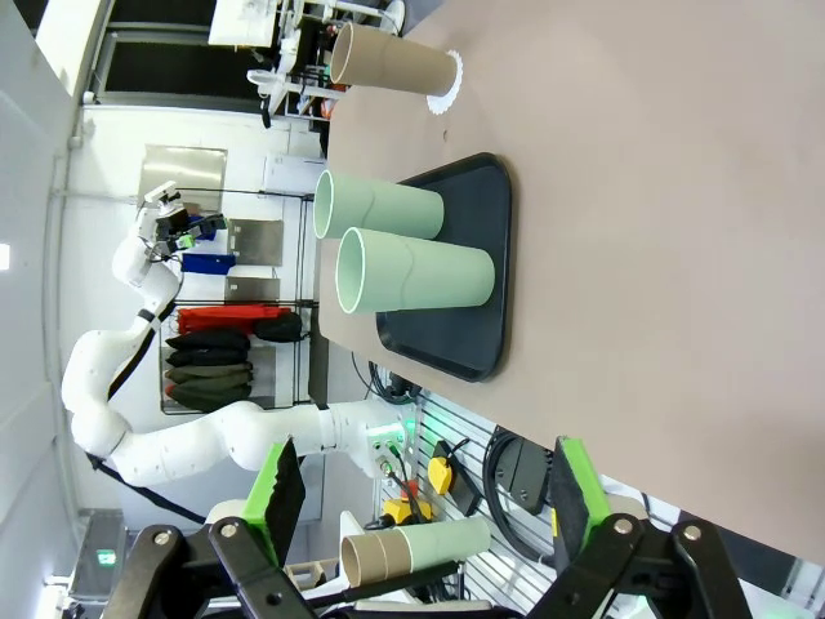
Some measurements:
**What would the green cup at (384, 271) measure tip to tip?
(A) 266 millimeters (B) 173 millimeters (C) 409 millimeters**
(B)

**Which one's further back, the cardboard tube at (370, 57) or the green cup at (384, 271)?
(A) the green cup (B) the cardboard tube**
(B)

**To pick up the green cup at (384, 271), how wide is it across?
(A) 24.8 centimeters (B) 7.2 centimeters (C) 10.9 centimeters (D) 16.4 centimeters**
(B)

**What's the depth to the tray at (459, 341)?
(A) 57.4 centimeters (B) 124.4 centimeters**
(A)

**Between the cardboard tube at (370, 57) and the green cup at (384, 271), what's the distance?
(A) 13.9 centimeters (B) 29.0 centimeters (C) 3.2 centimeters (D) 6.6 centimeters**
(B)

